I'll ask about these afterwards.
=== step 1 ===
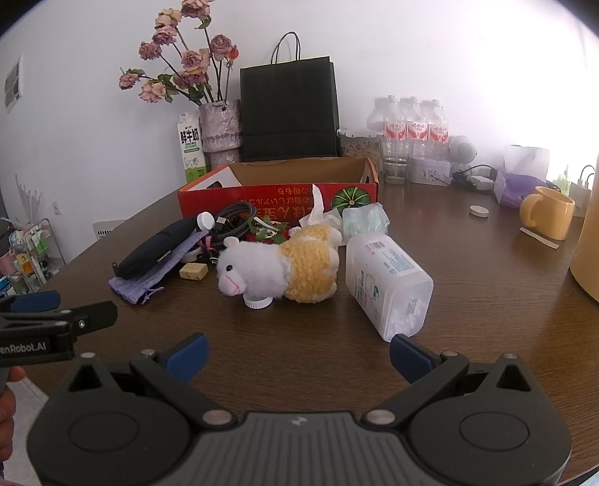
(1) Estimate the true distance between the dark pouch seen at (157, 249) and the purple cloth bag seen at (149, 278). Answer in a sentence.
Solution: It's about 3.9 cm.
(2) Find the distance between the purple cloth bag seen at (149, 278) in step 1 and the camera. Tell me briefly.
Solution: 31.5 cm from the camera.
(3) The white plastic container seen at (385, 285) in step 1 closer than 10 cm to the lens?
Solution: No.
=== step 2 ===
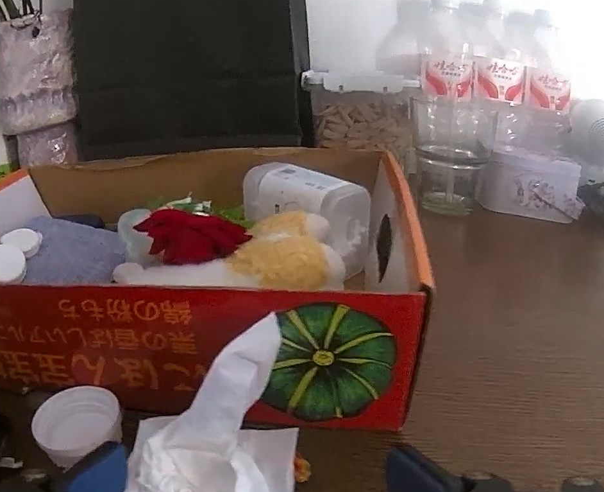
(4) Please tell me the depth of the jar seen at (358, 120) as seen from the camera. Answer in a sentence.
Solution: I'd estimate 47.5 cm.
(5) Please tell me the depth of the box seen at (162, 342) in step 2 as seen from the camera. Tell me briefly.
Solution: Looks like 18.3 cm.
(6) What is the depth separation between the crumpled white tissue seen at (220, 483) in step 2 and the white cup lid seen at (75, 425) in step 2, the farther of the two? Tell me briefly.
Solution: 3.1 cm.
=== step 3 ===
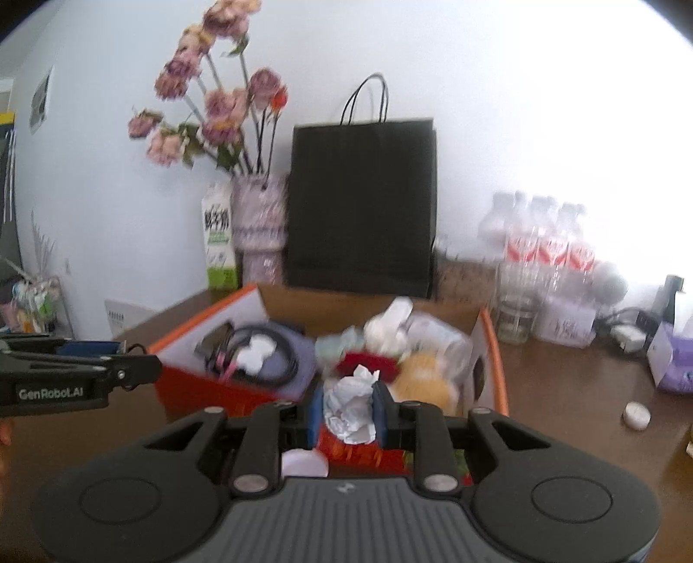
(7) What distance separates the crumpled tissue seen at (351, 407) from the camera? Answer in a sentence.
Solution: It's about 13.4 cm away.
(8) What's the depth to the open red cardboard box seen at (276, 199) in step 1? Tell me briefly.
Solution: About 40.6 cm from the camera.
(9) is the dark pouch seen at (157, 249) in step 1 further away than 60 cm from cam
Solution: No.
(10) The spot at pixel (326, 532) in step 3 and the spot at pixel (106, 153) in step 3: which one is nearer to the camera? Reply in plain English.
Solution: The spot at pixel (326, 532) in step 3, by the look of it.
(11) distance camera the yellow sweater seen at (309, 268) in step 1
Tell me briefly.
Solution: Maybe 24.7 cm.
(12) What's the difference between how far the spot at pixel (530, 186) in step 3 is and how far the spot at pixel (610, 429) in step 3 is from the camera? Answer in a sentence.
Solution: It's 23.8 cm farther away.
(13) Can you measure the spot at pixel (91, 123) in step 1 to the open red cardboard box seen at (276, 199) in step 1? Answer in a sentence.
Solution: That's roughly 114.2 cm.
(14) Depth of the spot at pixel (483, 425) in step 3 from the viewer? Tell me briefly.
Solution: 7.7 cm or so.
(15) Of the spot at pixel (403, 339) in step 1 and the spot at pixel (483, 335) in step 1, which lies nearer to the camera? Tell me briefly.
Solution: Going with the spot at pixel (403, 339) in step 1.
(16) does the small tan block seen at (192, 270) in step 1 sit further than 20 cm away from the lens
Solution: Yes.
